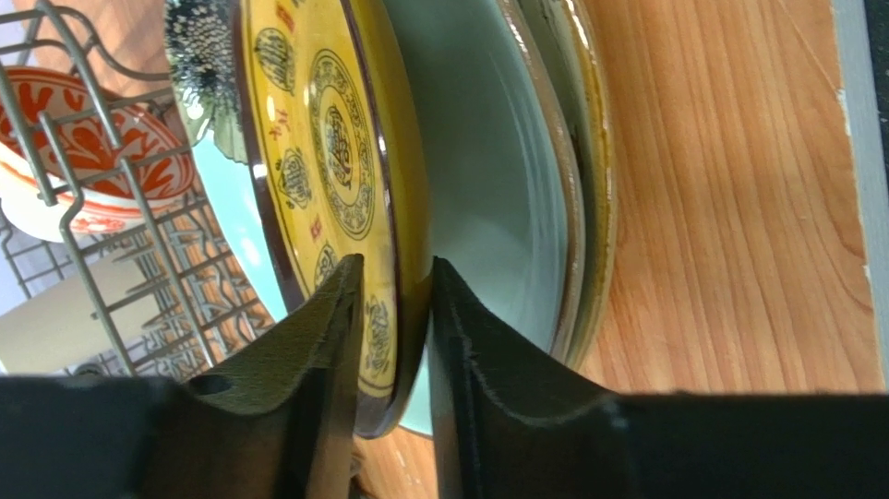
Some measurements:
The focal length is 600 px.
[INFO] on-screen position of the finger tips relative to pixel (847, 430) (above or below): above
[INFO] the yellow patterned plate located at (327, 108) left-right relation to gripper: left
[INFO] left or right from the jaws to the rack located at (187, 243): left
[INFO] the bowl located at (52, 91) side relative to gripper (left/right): left
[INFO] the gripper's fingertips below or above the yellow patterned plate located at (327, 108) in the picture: below
